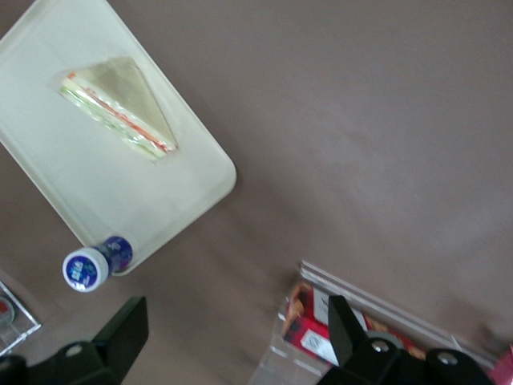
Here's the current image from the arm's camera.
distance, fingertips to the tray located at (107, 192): 39cm
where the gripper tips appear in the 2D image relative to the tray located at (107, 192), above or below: below
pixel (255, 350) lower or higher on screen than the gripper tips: lower
